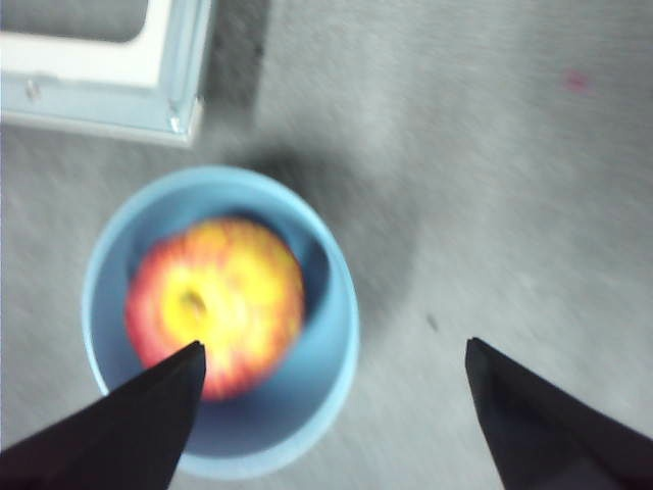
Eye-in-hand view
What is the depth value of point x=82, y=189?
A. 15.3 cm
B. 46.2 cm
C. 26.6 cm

C. 26.6 cm

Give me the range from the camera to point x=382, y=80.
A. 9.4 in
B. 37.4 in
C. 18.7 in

A. 9.4 in

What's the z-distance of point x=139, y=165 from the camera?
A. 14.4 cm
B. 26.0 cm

B. 26.0 cm

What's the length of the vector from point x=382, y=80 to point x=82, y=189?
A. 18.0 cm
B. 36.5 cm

A. 18.0 cm

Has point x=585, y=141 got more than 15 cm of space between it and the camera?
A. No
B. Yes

B. Yes

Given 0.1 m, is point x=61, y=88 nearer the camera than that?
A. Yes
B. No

B. No

